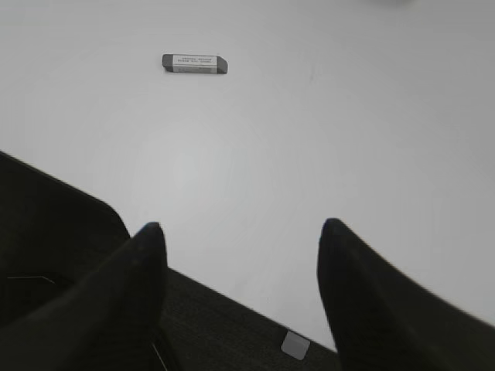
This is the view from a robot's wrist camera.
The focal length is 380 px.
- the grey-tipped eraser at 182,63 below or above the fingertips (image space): above
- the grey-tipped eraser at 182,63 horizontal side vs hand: left
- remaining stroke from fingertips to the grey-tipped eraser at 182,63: 28.7 centimetres
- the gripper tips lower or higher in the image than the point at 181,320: higher
